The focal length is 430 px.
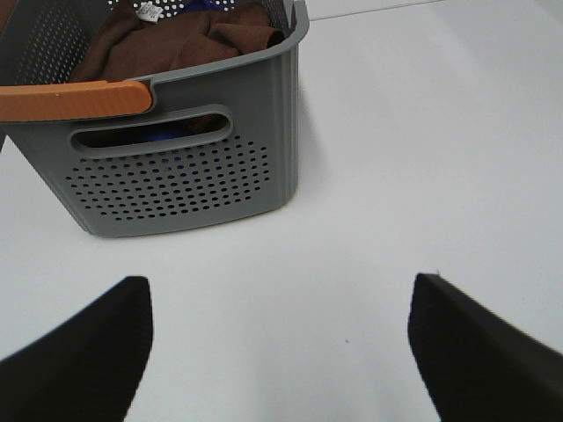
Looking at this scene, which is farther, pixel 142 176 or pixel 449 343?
pixel 142 176

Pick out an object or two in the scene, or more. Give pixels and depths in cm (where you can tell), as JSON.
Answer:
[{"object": "grey perforated basket", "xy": [185, 176], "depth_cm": 37.5}, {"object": "small white tag", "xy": [148, 11]}, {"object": "dark brown towel", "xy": [176, 44], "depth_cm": 42.3}]

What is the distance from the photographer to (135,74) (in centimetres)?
41.8

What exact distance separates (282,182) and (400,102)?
0.754 ft

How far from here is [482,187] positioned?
1.509ft

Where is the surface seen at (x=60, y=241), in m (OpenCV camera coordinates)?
(-0.224, 0.051, 0.447)

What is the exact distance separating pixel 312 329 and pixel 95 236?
0.24 m

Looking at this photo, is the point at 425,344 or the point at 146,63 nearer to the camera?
the point at 425,344

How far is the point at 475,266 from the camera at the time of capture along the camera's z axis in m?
0.40

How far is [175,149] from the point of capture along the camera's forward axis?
34.4 centimetres

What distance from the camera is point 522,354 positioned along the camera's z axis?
0.258 ft

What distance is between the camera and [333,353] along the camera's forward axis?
35.7 centimetres

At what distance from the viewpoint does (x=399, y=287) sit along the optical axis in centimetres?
39.1

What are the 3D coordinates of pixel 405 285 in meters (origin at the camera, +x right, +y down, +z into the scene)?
(0.113, 0.084, 0.392)

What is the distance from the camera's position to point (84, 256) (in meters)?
0.43

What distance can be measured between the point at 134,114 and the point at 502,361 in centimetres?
28.8

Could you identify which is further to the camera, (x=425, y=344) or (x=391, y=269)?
(x=391, y=269)

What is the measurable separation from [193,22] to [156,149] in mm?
242
